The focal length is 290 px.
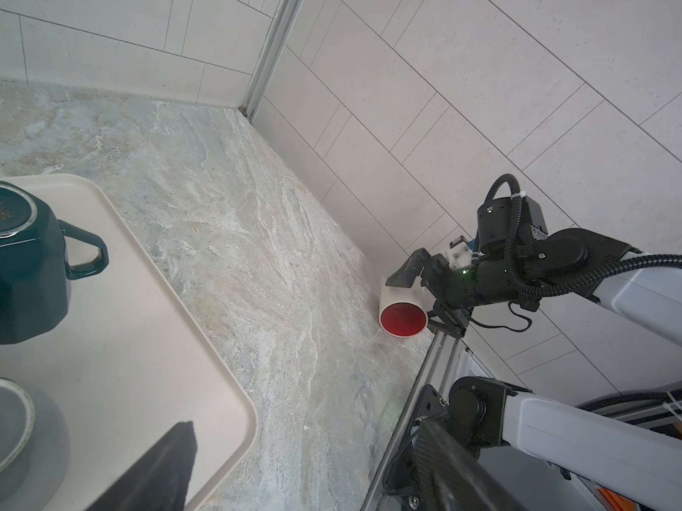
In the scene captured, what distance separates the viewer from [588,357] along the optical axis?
59.7 centimetres

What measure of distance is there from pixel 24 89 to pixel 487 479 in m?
0.631

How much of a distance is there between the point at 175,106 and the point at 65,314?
471 mm

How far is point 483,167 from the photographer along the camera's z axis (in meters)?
0.588

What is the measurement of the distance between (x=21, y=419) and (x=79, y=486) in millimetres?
107

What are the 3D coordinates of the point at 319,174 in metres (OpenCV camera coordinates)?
(-0.063, -0.194, 0.749)

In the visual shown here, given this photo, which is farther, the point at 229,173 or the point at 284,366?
the point at 229,173

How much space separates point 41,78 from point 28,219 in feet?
1.362

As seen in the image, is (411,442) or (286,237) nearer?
(411,442)

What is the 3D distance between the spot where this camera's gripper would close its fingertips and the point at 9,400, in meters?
0.173

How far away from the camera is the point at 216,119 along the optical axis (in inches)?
24.67

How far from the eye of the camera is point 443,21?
0.556 meters

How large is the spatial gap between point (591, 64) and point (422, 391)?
543 millimetres

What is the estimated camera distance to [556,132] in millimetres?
531

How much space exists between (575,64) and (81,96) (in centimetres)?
78.2

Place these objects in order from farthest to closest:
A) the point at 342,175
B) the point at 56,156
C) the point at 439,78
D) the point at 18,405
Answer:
the point at 342,175, the point at 439,78, the point at 56,156, the point at 18,405

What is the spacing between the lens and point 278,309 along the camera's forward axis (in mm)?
415

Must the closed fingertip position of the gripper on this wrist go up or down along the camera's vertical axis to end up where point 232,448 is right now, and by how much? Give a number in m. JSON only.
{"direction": "down", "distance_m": 0.128}

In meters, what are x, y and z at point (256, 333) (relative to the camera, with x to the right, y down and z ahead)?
(-0.114, 0.098, 0.368)

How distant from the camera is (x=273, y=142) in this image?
2.555 feet

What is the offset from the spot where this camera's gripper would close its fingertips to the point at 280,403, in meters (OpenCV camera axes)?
(-0.063, 0.114, 0.239)

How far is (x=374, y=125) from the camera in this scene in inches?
25.85

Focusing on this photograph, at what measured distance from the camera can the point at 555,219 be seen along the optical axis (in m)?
0.563

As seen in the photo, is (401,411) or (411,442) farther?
(401,411)

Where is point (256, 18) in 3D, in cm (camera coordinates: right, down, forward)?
(-18.7, -48.0, 62.1)

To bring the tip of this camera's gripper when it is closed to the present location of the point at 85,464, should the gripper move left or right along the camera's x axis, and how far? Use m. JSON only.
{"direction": "left", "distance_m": 0.192}

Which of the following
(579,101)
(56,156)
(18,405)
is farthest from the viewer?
(579,101)
